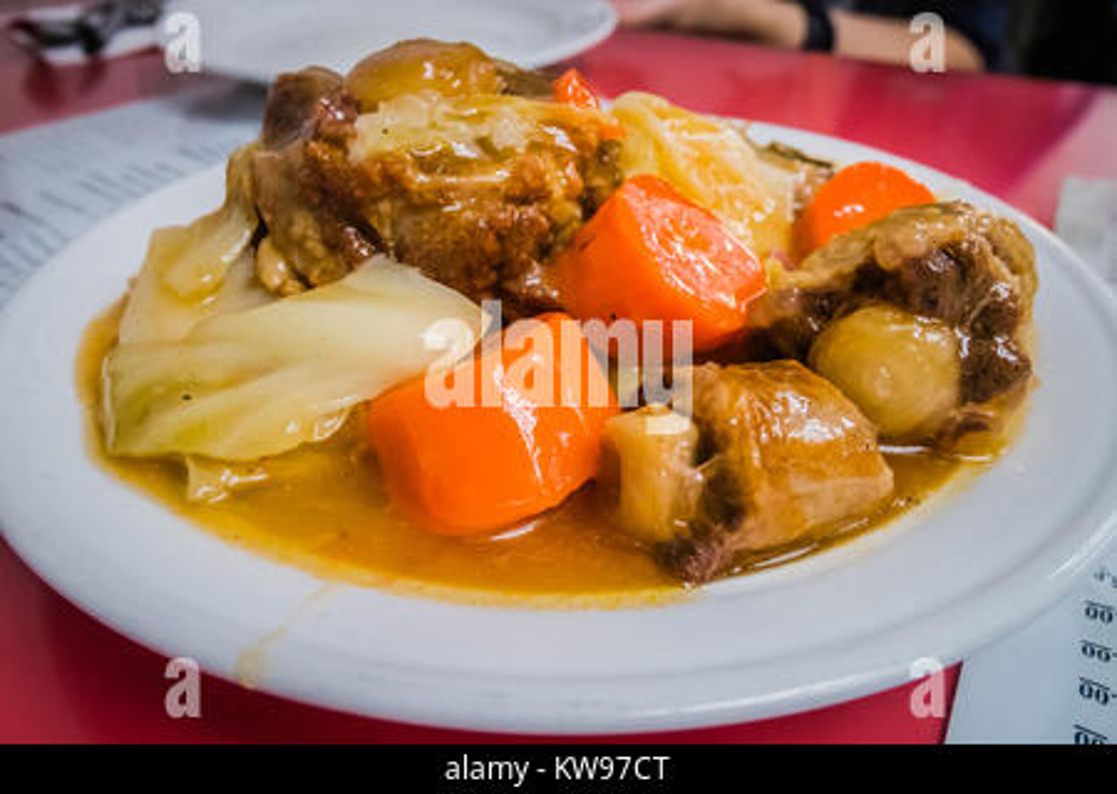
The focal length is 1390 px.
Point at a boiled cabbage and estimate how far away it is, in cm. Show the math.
Location: (281, 365)
Opposite edges: (103, 420), (475, 306)
Span in pixels = √((475 - 103)² + (420 - 306)²) = 389 px
Physical span ≈ 8.0 cm
Distance from the camera = focal length · physical span / span in pixels = 1390 · 8.0 / 389 = 28.6 cm
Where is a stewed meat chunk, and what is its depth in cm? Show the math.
Location: (745, 467)
Opposite edges: (619, 495), (874, 437)
Span in pixels = √((874 - 619)² + (495 - 437)²) = 262 px
Physical span ≈ 4.9 cm
Distance from the camera = focal length · physical span / span in pixels = 1390 · 4.9 / 262 = 26.0 cm
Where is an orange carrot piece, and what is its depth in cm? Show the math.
Location: (497, 430)
Opposite edges: (390, 495), (601, 370)
Span in pixels = √((601 - 390)² + (495 - 370)²) = 245 px
Physical span ≈ 4.8 cm
Distance from the camera = focal length · physical span / span in pixels = 1390 · 4.8 / 245 = 27.2 cm
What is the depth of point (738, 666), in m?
0.23
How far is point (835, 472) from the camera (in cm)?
26.2
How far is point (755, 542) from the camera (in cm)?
25.7
